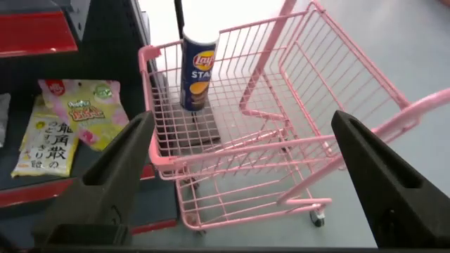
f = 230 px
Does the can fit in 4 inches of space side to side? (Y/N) Y
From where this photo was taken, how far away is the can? 16.6 inches
